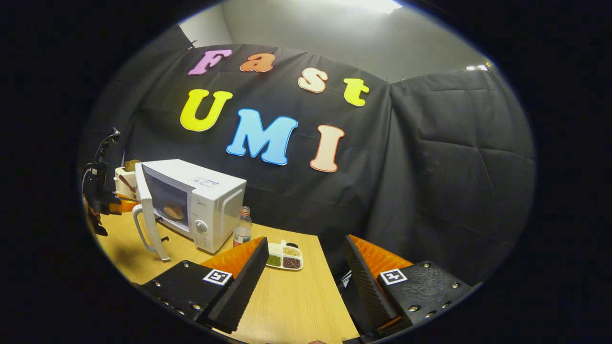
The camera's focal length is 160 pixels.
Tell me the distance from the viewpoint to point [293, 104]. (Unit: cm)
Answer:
Measured from the camera, point [293, 104] is 80.2 centimeters away.
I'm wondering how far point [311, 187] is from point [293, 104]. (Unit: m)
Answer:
The real-world distance between point [293, 104] and point [311, 187] is approximately 0.554 meters.
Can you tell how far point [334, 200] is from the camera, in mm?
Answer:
The distance between the lens and point [334, 200] is 865 millimeters.
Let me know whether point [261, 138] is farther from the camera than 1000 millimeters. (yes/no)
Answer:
No
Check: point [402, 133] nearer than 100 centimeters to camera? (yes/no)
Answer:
Yes
